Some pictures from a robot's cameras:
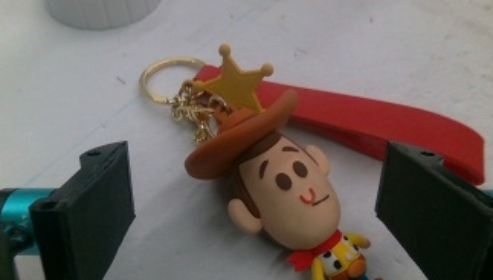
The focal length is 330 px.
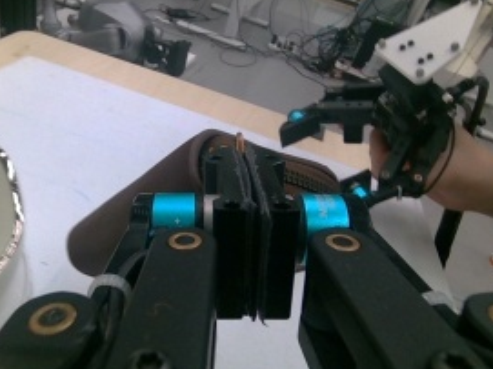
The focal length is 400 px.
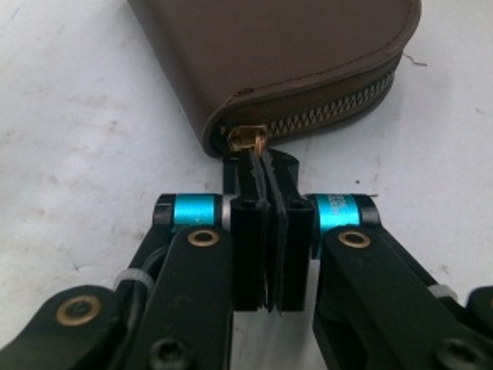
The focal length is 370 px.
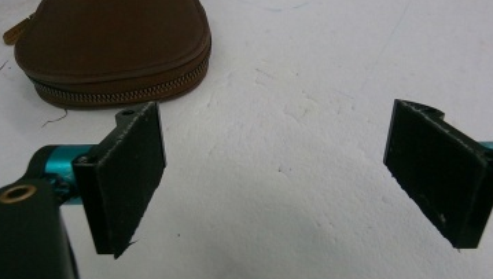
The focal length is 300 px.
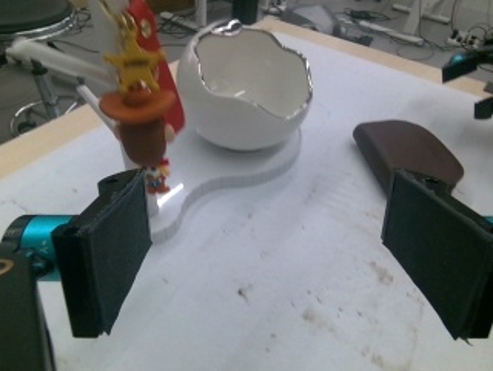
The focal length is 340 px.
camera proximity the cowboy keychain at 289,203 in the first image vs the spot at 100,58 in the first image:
the cowboy keychain at 289,203 in the first image
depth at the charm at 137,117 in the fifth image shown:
6.8 inches
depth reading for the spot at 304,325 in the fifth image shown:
9.3 inches
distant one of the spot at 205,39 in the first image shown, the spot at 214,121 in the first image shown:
the spot at 205,39 in the first image shown
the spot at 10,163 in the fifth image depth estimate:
13.2 inches
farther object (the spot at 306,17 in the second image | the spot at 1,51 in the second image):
the spot at 306,17 in the second image
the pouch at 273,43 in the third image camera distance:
4.2 inches
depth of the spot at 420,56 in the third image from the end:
5.7 inches
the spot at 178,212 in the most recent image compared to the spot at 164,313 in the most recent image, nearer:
the spot at 164,313 in the most recent image
